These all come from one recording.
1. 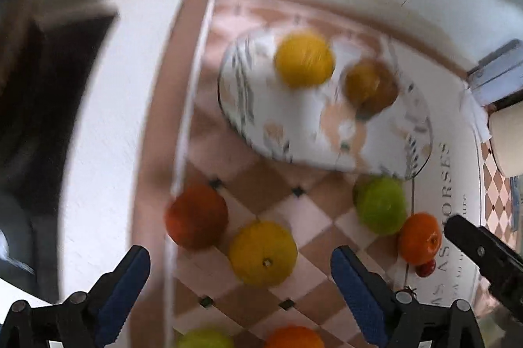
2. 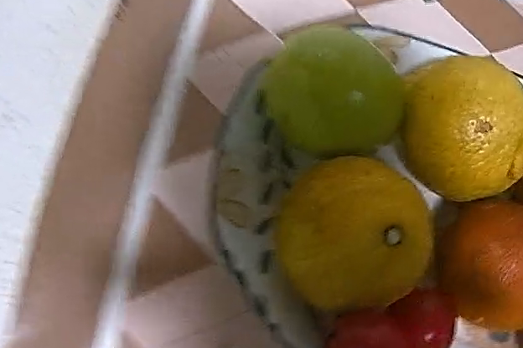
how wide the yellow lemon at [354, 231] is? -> I'd say 2.3 in.
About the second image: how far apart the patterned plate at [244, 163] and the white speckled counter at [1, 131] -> That's roughly 4.8 in.
